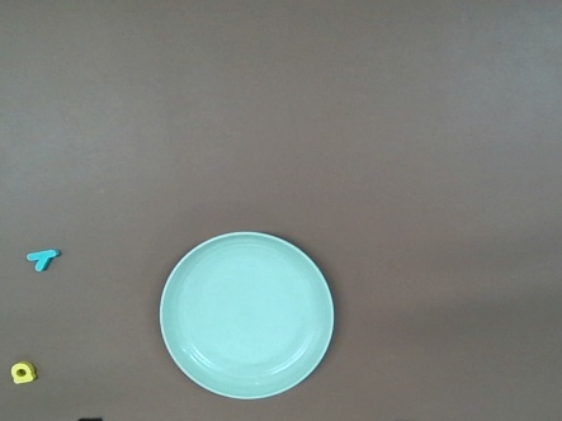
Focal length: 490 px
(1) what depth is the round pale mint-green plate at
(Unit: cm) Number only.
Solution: 58.2
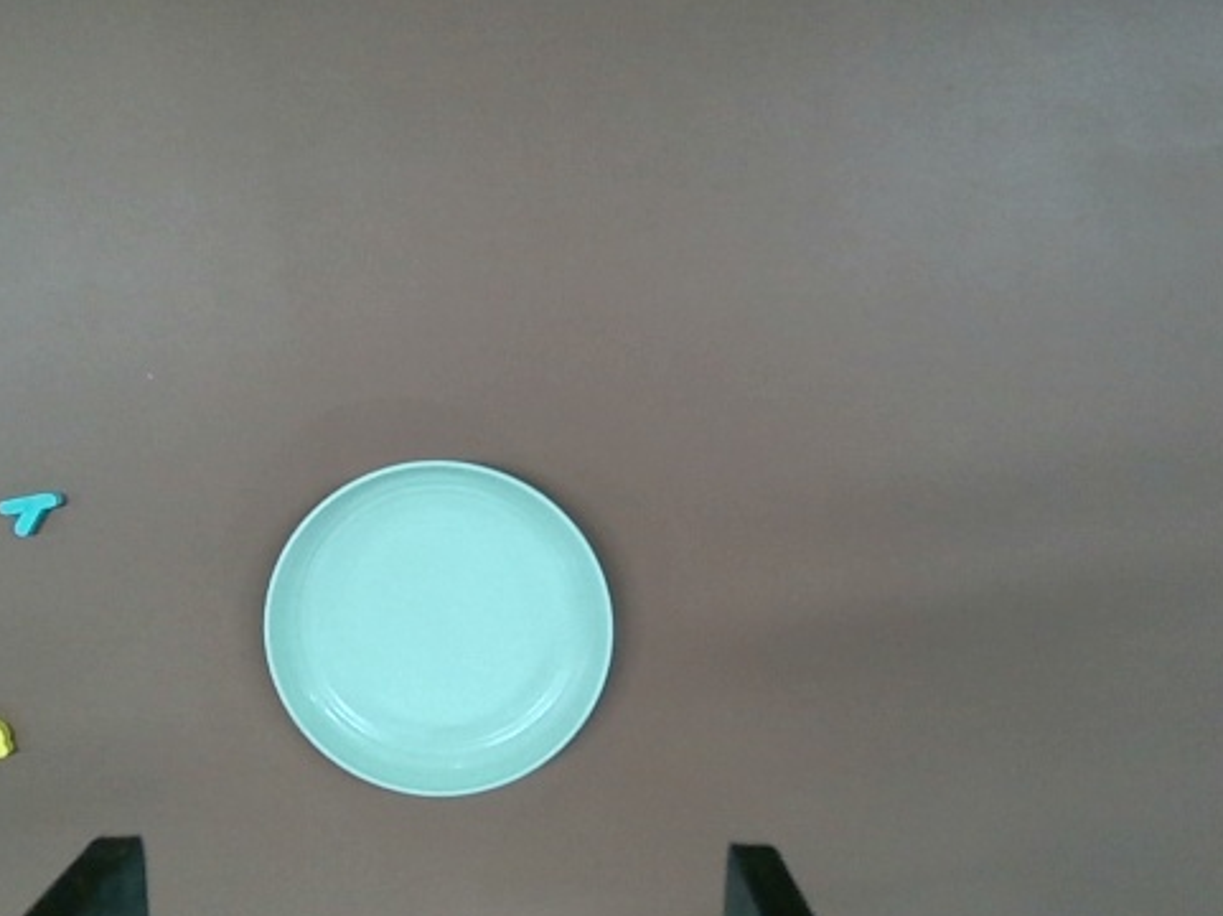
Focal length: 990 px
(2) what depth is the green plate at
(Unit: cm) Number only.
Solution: 58.1
